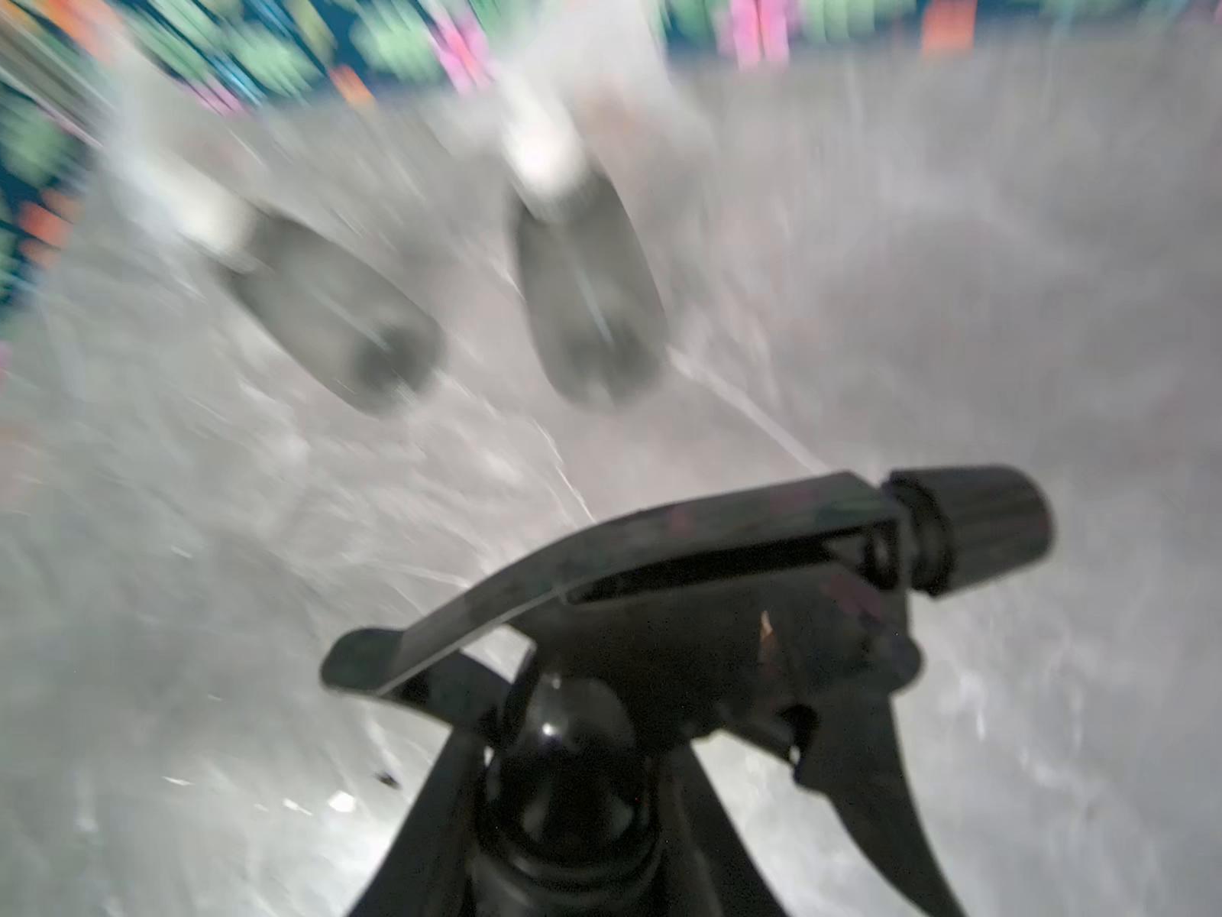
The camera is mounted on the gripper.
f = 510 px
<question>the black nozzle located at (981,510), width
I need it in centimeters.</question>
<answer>It measures about 2.4 centimeters.</answer>
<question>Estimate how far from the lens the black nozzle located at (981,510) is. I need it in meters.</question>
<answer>The depth is 0.090 meters.</answer>
